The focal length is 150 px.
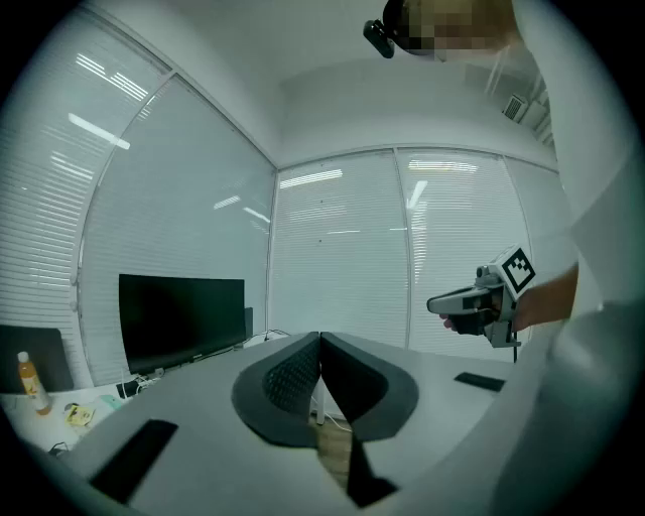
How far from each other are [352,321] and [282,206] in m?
1.166

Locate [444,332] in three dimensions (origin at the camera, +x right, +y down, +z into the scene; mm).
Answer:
(826, 504, 807)

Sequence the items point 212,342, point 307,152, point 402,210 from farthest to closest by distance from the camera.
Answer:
point 307,152 → point 402,210 → point 212,342

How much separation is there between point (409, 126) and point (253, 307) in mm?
2148

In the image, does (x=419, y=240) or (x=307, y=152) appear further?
(x=307, y=152)

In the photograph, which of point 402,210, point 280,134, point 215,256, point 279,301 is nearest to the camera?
point 215,256

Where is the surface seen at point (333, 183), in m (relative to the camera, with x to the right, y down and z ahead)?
(0.085, -0.639, 1.225)

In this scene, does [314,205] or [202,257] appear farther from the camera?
[314,205]

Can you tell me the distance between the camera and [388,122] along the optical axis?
1.133m

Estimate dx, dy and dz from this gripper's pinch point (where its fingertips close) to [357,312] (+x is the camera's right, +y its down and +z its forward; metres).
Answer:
(0.234, 0.337, 0.919)

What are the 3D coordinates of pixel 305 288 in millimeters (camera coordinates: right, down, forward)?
(-137, 242, 1178)

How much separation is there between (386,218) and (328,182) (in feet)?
1.937

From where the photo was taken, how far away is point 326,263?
1152mm

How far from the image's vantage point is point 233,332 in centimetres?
68.2

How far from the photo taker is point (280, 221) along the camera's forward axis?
1.345 m

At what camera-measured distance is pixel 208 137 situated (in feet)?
2.192

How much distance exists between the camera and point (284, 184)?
54.86 inches

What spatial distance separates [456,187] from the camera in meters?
0.895

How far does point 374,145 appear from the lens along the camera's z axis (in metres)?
1.127

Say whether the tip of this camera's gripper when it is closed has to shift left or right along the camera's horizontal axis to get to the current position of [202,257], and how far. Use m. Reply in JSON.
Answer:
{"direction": "left", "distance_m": 0.685}

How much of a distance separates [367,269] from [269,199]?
108.7 centimetres

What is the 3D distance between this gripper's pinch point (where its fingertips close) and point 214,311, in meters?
0.739

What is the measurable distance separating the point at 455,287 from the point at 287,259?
1288 mm

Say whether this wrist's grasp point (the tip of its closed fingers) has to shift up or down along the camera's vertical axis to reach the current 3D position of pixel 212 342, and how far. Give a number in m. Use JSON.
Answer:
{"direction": "down", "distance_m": 0.337}

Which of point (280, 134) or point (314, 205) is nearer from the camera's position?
point (314, 205)

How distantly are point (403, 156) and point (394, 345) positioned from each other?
1.491 m

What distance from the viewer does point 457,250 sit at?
2.815 feet
